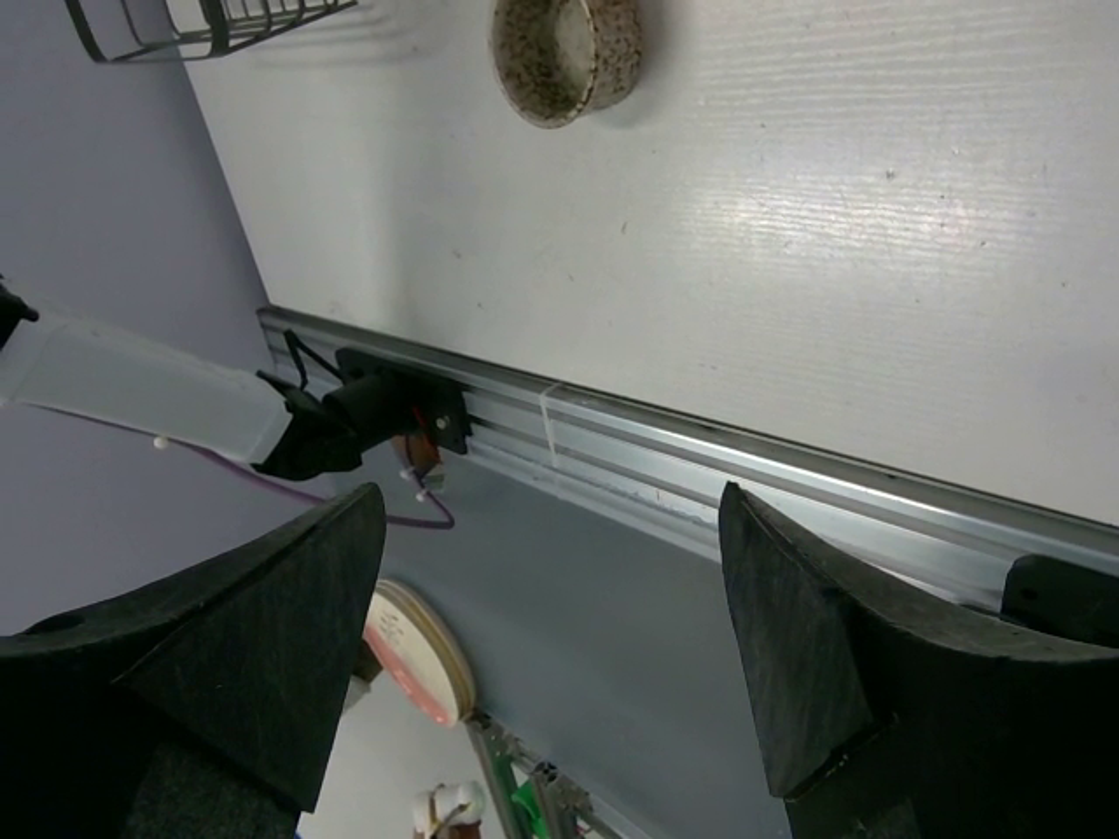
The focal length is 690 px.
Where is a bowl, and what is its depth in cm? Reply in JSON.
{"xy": [565, 53], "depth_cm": 35.2}
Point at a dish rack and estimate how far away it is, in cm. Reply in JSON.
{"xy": [212, 30], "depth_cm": 37.5}
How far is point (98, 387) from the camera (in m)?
0.41
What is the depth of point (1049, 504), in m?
0.29
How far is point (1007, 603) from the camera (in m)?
0.31
